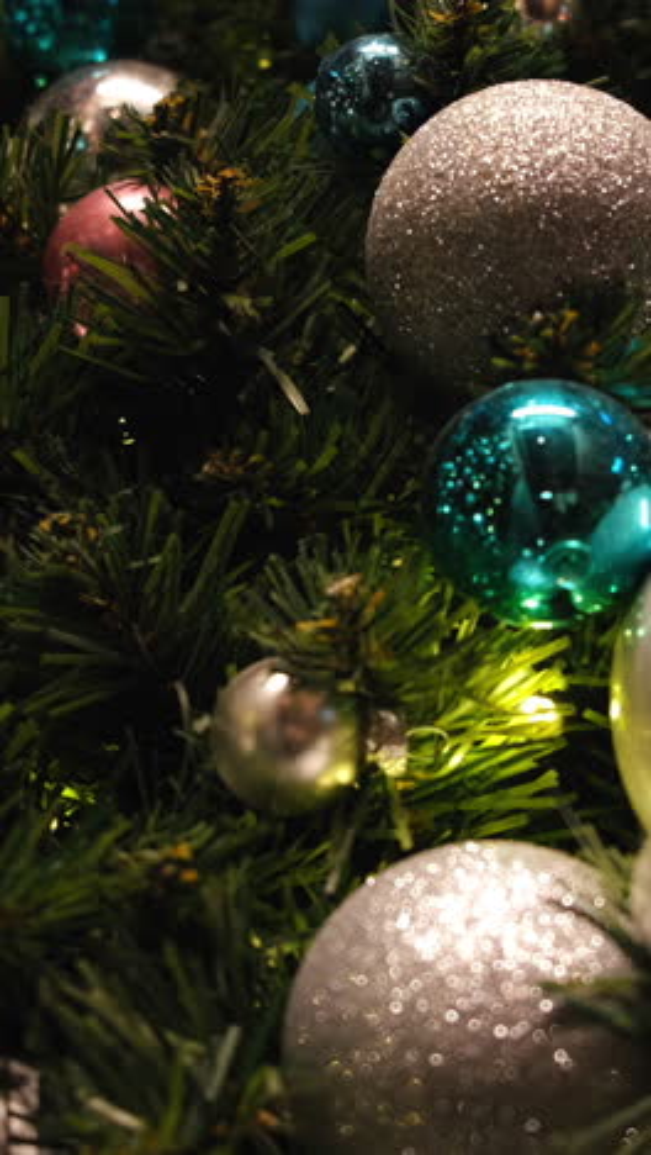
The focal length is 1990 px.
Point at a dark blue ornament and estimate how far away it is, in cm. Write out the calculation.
Position in the image: (368, 97)
Edge pixels: (366, 156), (373, 35)
Size in pixels = sqrt((373 - 366)**2 + (156 - 35)**2) = 121 px
Actual size ~ 3.9 cm
Depth = focal length * actual size / size in pixels = 1990 * 3.9 / 121 = 64.1 cm
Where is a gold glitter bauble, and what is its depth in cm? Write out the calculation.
Position in the image: (104, 95)
Edge pixels: (28, 114), (178, 77)
Size in pixels = sqrt((178 - 28)**2 + (114 - 77)**2) = 154 px
Actual size ~ 5.9 cm
Depth = focal length * actual size / size in pixels = 1990 * 5.9 / 154 = 76.2 cm
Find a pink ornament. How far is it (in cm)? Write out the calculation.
Position in the image: (99, 235)
Edge pixels: (45, 280), (166, 188)
Size in pixels = sqrt((166 - 45)**2 + (280 - 188)**2) = 152 px
Actual size ~ 4.8 cm
Depth = focal length * actual size / size in pixels = 1990 * 4.8 / 152 = 62.8 cm
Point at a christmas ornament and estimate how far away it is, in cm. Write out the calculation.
Position in the image: (282, 741)
Edge pixels: (228, 687), (336, 793)
Size in pixels = sqrt((336 - 228)**2 + (793 - 687)**2) = 151 px
Actual size ~ 3.9 cm
Depth = focal length * actual size / size in pixels = 1990 * 3.9 / 151 = 51.4 cm
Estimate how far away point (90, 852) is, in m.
0.498
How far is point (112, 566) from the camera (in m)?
0.550
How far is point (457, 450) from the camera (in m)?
0.542
